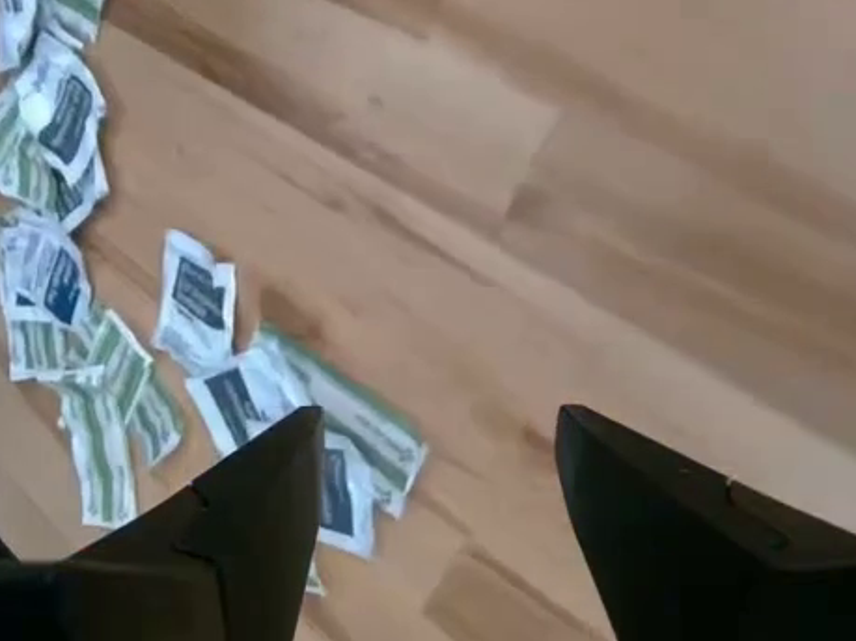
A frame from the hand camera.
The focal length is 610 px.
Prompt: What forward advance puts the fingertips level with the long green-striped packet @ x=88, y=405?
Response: 16.5 centimetres or so.

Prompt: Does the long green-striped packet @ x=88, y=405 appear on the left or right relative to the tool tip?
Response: It's left for the long green-striped packet @ x=88, y=405.

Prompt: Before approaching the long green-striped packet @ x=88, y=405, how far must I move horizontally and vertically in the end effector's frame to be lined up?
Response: Move the gripper 15.9 centimetres left and 8.5 centimetres down.

